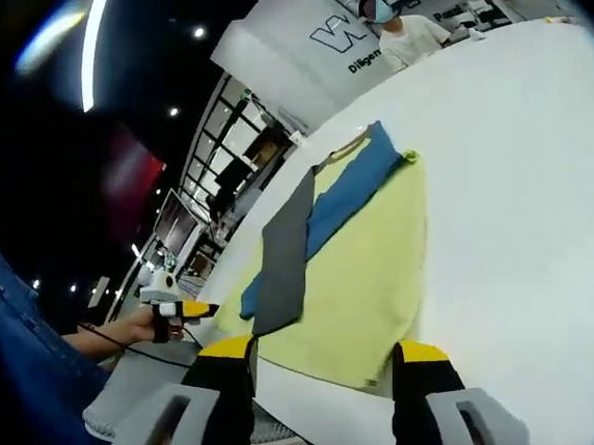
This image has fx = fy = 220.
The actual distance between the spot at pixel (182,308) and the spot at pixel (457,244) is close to 39 cm.
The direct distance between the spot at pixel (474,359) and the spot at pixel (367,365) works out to 7 cm.
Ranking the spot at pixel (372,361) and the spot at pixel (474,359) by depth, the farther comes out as the spot at pixel (372,361).
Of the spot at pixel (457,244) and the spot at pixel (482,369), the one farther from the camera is the spot at pixel (457,244).
